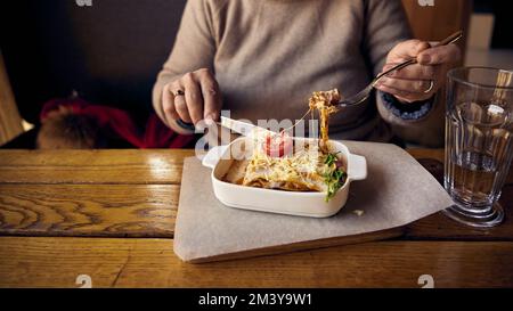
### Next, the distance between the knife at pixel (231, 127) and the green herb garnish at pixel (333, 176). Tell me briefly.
18.6 cm or so.

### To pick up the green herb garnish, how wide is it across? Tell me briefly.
That'd be about 2.5 cm.

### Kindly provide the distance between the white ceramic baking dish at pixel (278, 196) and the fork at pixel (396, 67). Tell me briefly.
About 25.6 cm.

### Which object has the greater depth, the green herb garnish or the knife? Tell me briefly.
The knife is further away.

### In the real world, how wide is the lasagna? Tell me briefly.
Approximately 9.9 cm.

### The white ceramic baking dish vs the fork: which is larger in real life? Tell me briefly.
The fork comes out bigger.

